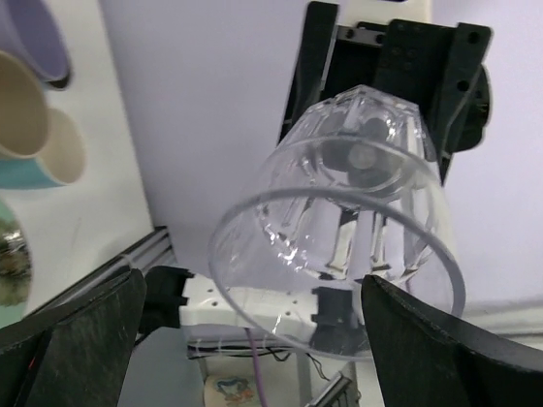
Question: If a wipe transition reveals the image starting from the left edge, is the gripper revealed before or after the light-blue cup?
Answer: after

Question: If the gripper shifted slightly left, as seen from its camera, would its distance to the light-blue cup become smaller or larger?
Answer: smaller

